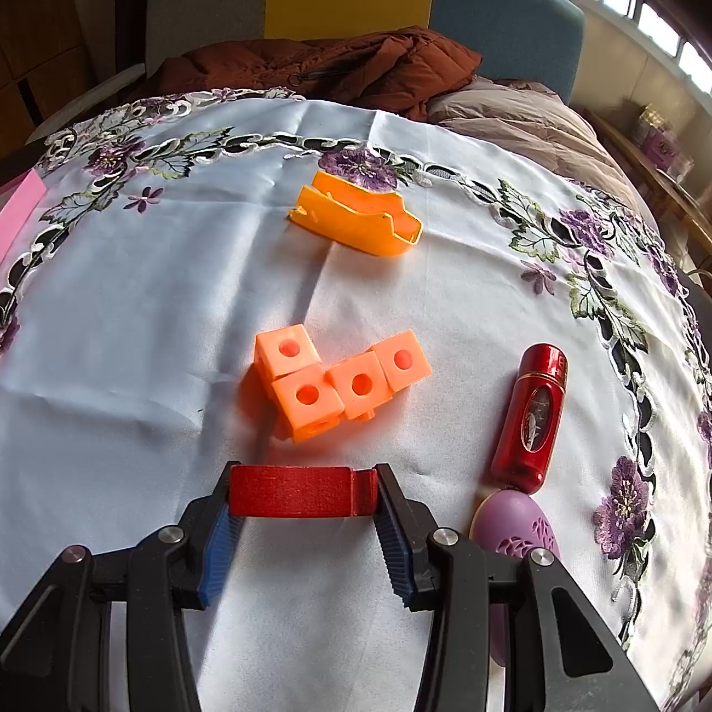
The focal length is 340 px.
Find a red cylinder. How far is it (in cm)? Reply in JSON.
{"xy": [523, 453], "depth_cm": 11.0}
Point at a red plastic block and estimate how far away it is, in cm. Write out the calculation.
Location: (261, 491)
Endpoints: (229, 490), (376, 493)
Span in the image = sqrt((376 - 229)^2 + (493 - 490)^2) = 147 px
Actual span: about 4.5 cm
Distance from the camera = focal length * actual span / span in the image = 340 * 4.5 / 147 = 10.4 cm
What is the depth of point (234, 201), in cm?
18.5
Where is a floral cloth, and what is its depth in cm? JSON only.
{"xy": [115, 386], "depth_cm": 13.6}
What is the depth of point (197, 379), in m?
0.139
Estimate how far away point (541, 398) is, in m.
0.119
